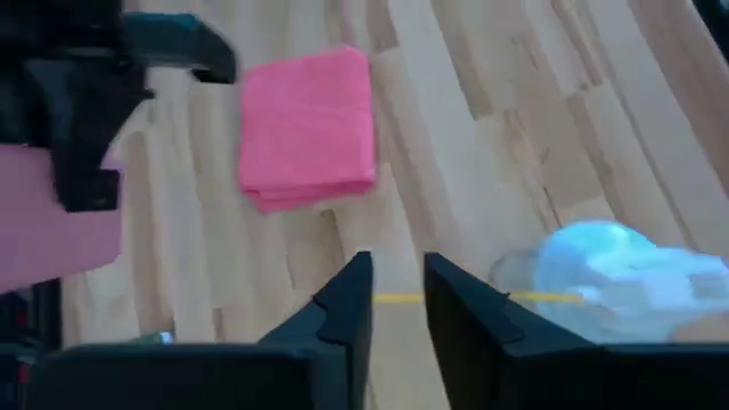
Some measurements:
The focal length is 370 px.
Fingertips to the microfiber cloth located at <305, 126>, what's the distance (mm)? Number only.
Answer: 307
